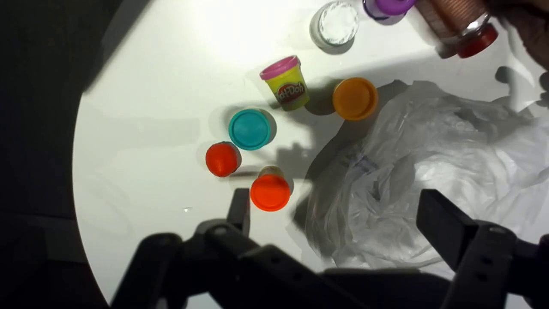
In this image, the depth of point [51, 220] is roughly 149.4 centimeters.
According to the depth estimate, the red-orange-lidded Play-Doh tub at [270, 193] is 36.9 centimeters from the camera.
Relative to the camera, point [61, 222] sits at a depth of 149.8 centimeters.
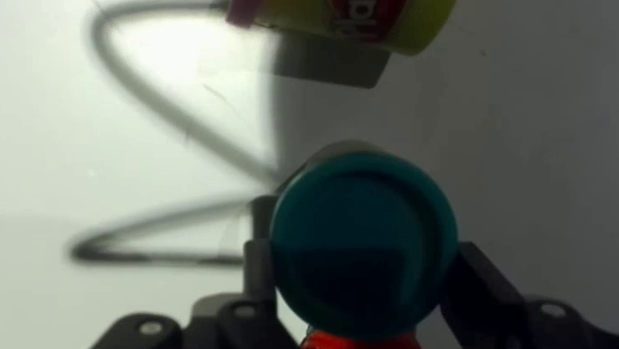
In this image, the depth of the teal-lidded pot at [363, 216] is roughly 16.2 centimeters.
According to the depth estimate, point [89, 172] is 21.5 centimeters from the camera.
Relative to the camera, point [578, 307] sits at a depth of 23.1 centimeters.
